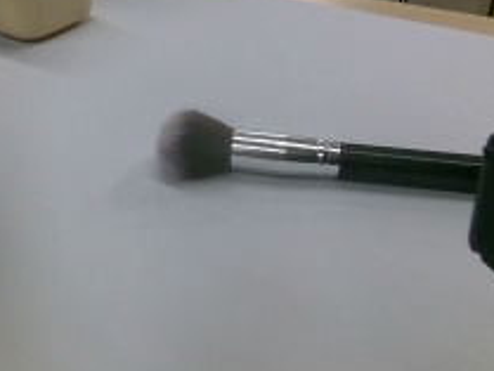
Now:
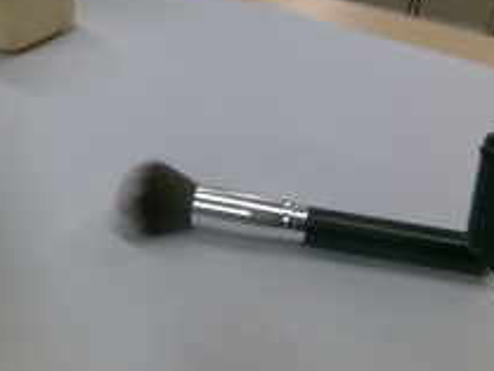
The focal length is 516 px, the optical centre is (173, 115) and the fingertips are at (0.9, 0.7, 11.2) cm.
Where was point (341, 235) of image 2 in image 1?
[374, 166]
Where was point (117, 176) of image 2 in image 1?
[153, 128]
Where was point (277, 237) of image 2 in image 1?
[313, 172]
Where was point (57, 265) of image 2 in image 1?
[104, 207]
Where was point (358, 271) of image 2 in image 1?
[392, 197]
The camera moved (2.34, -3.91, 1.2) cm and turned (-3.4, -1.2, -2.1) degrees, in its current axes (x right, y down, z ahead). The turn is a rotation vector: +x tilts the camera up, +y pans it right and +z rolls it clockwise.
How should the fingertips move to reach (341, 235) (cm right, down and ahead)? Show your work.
Match in image 1: (374, 166)
Lens distortion: small
With the camera's turn undone = (374, 166) rotated by (3.4, 1.2, 2.1) degrees = (384, 143)
Parallax in y = 143 - 235 = -92 px
Pixels from centre = 143 - 115 = 28 px
Depth = (focal length × move down - pixels from centre × move ahead) / parallax = (516 × (-3.91) - 28 × 1.2) / (-92) = (-2017.56 - 33.6) / (-92) = -2051.16 / (-92) = 22.3 cm
Right of the camera = (x - centre x) × depth / focal length = (341 - 173) × 22.3 / 516 = 7.3 cm
Down from the camera = (y - centre y) × depth / focal length = (235 - 115) × 22.3 / 516 = 5.2 cm
From the fingertips = (right, down, depth) - fingertips = (7.3, 5.2, 22.3) - (0.9, 0.7, 11.2) = (6.4, 4.5, 11.1) cm
Would closing now pinch that exact spot? no
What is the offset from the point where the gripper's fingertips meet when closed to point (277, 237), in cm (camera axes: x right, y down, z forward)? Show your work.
Match in image 1: (313, 172)
Lens distortion: small
With the camera's turn undone = (313, 172) rotated by (3.4, 1.2, 2.1) degrees = (322, 147)
Parallax in y = 147 - 237 = -90 px
Pixels from centre = 147 - 115 = 32 px
Depth = (focal length × move down - pixels from centre × move ahead) / parallax = (516 × (-3.91) - 32 × 1.2) / (-90) = (-2017.56 - 38.4) / (-90) = -2055.96 / (-90) = 22.8 cm
Right of the camera = (x - centre x) × depth / focal length = (277 - 173) × 22.8 / 516 = 4.6 cm
Down from the camera = (y - centre y) × depth / focal length = (237 - 115) × 22.8 / 516 = 5.4 cm
From the fingertips = (right, down, depth) - fingertips = (4.6, 5.4, 22.8) - (0.9, 0.7, 11.2) = (3.7, 4.7, 11.6) cm
Would closing now pinch that exact spot? no
